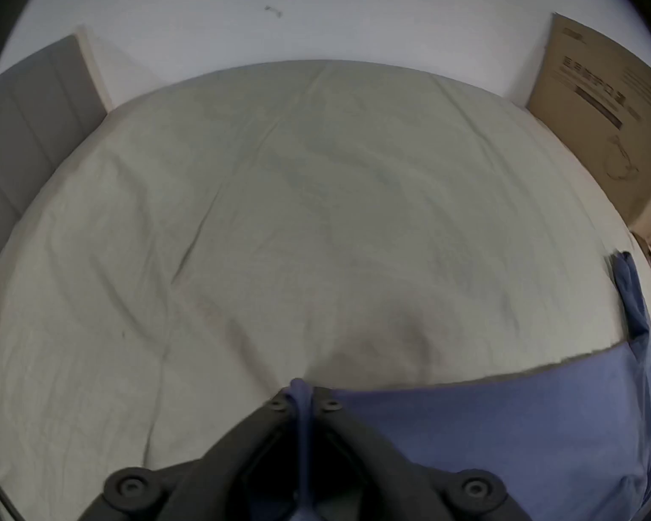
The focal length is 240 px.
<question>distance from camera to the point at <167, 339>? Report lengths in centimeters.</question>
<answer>11.2 cm</answer>
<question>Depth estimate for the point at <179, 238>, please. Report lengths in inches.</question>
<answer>5.9 in</answer>
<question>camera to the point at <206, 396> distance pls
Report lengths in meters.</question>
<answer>0.098 m</answer>
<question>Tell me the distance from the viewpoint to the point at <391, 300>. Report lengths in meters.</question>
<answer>0.135 m</answer>
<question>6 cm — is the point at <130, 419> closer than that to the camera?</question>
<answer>No</answer>
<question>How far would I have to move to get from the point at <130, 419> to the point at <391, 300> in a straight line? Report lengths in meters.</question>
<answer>0.167 m</answer>
